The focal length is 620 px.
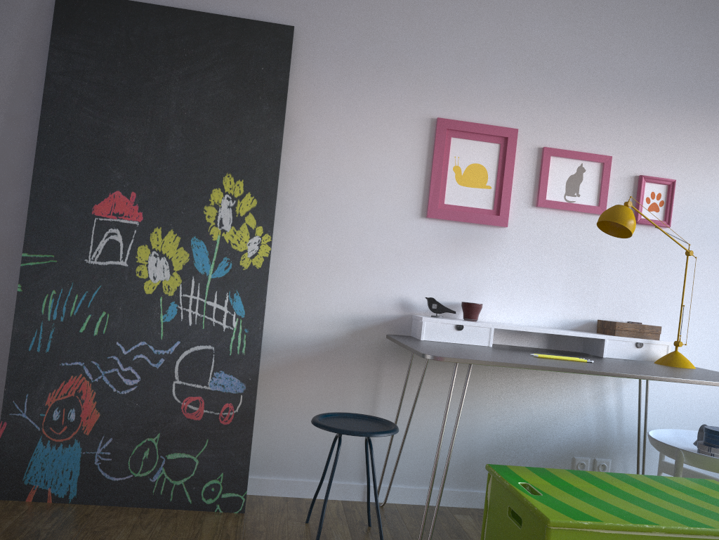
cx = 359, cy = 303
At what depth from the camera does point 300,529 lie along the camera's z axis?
2378 millimetres

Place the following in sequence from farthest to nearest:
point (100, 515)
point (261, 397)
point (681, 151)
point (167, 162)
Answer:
1. point (681, 151)
2. point (261, 397)
3. point (167, 162)
4. point (100, 515)

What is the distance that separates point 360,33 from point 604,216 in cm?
129

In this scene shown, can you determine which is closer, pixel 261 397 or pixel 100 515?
pixel 100 515

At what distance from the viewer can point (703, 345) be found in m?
2.95

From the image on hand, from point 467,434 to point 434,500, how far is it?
336 millimetres

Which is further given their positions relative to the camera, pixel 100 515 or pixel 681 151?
pixel 681 151

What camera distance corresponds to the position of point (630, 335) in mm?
2716

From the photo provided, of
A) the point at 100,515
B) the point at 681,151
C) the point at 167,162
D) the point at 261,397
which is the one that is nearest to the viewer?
the point at 100,515

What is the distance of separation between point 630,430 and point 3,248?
288 cm

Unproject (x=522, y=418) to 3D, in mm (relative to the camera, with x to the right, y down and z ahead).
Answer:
(746, 525, 2854)

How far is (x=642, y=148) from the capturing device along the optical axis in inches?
113

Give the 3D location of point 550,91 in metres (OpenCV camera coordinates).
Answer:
(0.86, -0.96, 2.81)

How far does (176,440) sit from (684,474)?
2.12 metres

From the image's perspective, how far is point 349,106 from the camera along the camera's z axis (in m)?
2.70

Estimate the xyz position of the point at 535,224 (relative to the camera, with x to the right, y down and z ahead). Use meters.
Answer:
(0.80, -0.36, 2.83)

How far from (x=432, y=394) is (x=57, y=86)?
6.63ft

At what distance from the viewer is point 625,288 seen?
9.49 feet

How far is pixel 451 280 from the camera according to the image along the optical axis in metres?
2.79

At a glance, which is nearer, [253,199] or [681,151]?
[253,199]

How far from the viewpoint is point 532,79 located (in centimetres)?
280

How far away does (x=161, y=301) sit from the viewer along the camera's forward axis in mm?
2486

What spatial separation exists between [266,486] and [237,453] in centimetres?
30
